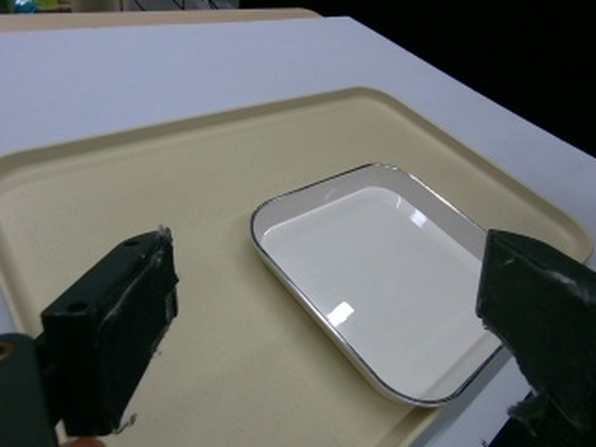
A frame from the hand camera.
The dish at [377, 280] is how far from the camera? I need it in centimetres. 25.7 cm, roughly.
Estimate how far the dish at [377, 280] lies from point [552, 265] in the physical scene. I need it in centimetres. It's about 18.4 cm.
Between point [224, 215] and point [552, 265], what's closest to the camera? Point [552, 265] is closer.
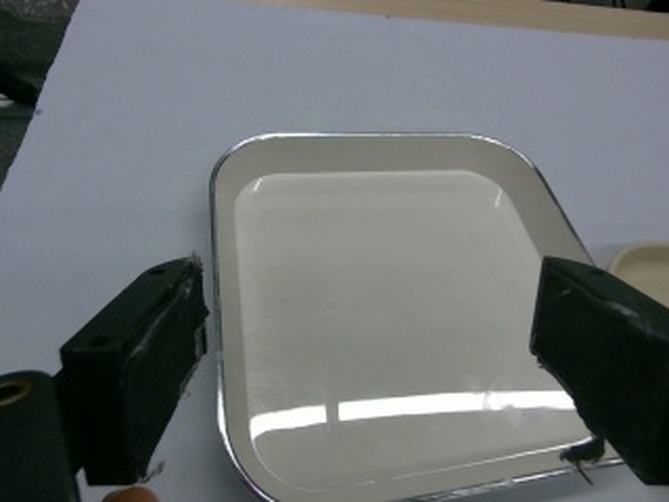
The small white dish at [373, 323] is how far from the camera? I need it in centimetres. 17.8 cm, roughly.
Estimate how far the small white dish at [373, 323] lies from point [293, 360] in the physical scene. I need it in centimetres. It's about 3.5 cm.
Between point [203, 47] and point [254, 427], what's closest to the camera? Point [254, 427] is closer.
